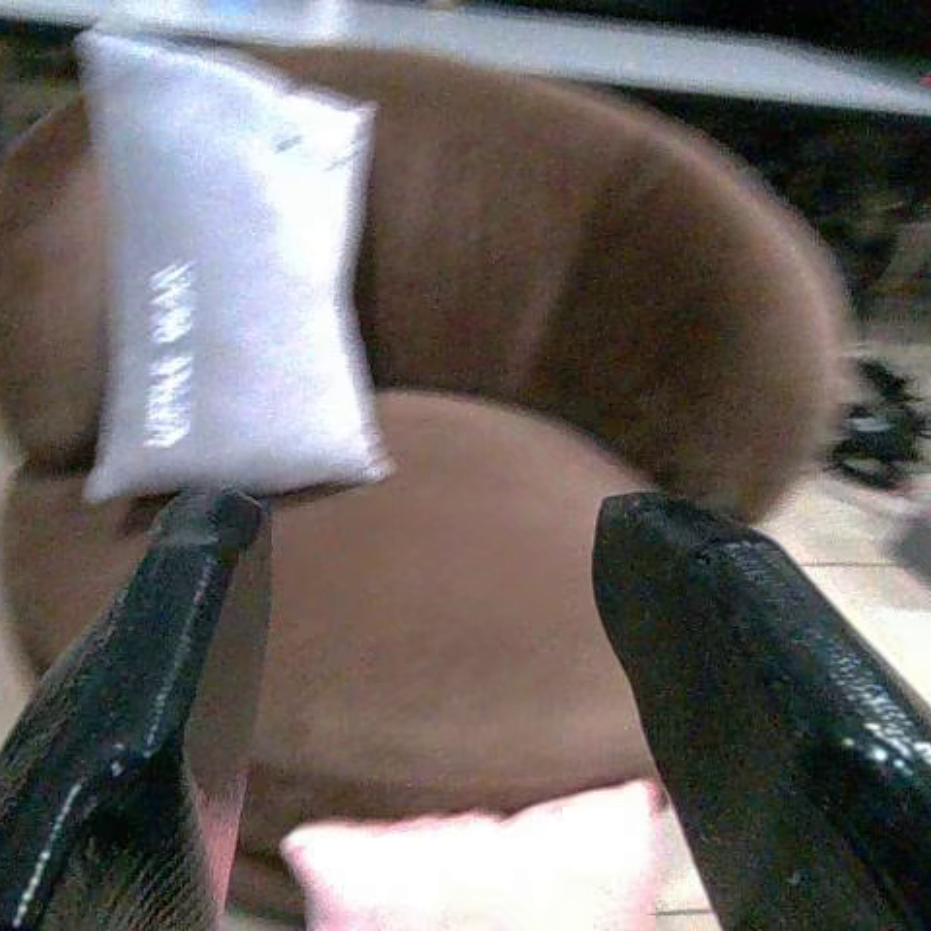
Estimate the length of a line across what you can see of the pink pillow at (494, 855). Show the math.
Actual span: about 26.7 cm
Edge pixels: (282, 855), (668, 855)
Span in pixels = 668 - 282 = 386 px
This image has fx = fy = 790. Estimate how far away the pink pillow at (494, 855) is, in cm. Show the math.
Depth = focal length * actual span / span in pixels = 790 * 26.7 / 386 = 54.6 cm
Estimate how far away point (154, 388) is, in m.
0.628
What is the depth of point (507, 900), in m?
0.495
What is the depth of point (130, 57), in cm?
66.4
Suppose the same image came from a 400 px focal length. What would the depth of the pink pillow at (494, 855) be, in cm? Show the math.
Depth = focal length * actual span / span in pixels = 400 * 26.7 / 386 = 27.7 cm
